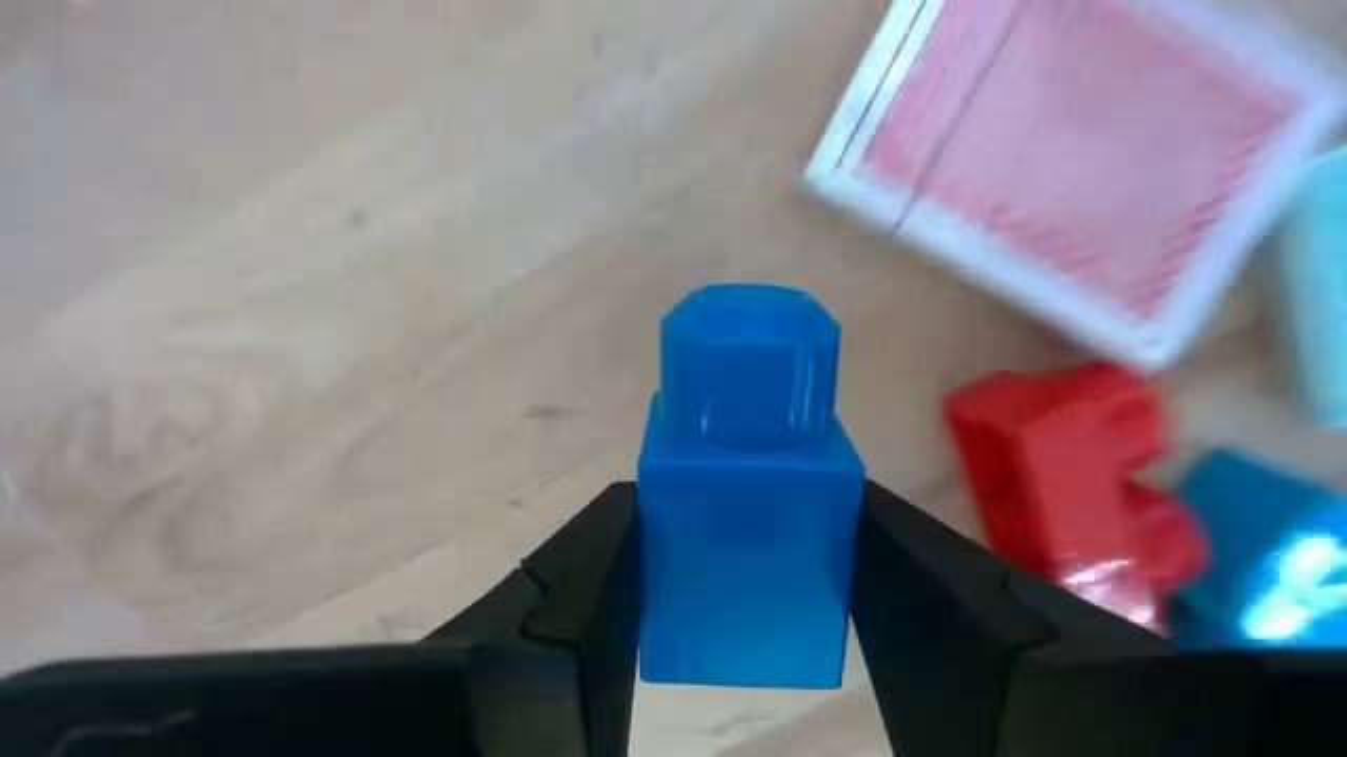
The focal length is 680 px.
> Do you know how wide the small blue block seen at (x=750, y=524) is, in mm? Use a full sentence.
The breadth of the small blue block seen at (x=750, y=524) is about 31 mm.
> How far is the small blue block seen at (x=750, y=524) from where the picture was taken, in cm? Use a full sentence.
The distance between the lens and the small blue block seen at (x=750, y=524) is 9.7 cm.
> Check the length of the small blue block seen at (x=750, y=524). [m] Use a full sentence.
Measured end to end, the small blue block seen at (x=750, y=524) is approximately 0.061 m.
